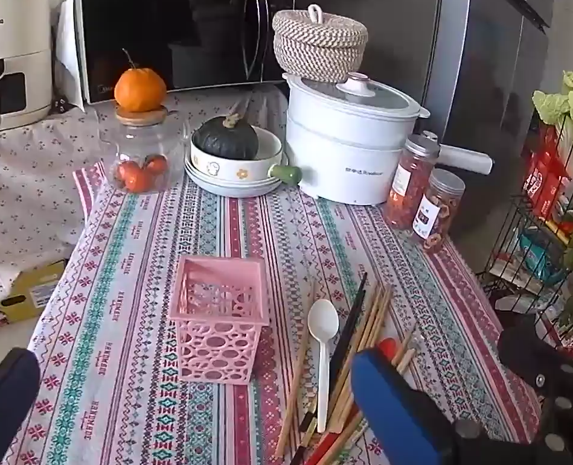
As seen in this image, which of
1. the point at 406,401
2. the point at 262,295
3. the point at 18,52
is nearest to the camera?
the point at 406,401

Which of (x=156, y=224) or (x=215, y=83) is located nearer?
(x=156, y=224)

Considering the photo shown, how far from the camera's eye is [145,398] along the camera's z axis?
299mm

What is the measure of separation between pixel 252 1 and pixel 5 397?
0.77 metres

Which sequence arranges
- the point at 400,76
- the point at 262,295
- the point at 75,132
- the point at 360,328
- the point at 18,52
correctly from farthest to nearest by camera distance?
the point at 400,76 → the point at 75,132 → the point at 18,52 → the point at 360,328 → the point at 262,295

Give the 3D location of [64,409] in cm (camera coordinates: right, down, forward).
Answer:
(-19.2, 16.4, 26.4)

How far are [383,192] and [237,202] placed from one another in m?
0.24

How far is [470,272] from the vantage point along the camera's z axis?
0.54 metres

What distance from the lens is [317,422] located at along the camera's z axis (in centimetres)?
30.8

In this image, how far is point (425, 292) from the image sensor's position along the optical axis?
1.602 feet

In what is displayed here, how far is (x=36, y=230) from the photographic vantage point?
638 mm

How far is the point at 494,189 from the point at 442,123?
2.183 feet

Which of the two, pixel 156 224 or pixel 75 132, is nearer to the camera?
pixel 156 224

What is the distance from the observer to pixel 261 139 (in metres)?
0.63

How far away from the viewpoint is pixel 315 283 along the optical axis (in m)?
0.47

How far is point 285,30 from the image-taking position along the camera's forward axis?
1.801 feet

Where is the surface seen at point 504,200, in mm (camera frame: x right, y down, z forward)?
(966, -142, 1416)

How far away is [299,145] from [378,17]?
434 mm

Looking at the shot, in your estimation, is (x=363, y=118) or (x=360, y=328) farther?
(x=363, y=118)

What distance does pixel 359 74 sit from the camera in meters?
0.58

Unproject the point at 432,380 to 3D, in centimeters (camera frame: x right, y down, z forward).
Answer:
(17.2, 15.8, 37.1)

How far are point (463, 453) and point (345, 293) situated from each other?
402 mm

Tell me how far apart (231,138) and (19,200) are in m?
0.44
